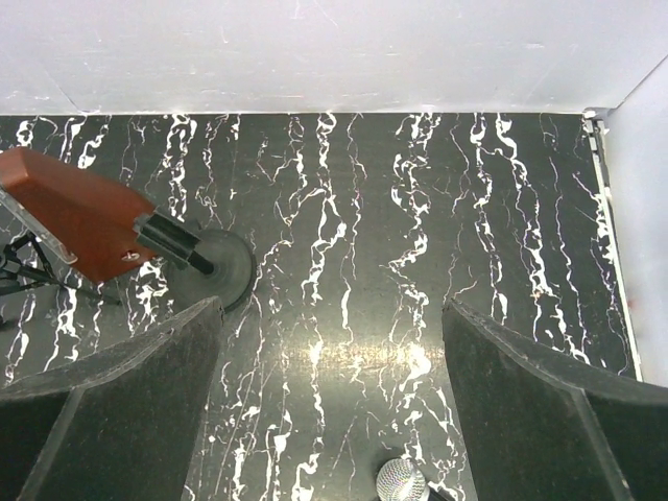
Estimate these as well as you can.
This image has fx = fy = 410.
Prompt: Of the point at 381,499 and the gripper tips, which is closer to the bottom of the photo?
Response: The point at 381,499.

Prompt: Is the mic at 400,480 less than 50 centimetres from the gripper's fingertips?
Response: Yep.

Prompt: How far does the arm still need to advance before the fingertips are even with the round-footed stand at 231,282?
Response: 22.6 centimetres.

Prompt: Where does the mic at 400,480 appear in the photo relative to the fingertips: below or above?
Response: Below.

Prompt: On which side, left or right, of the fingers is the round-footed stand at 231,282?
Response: Left.

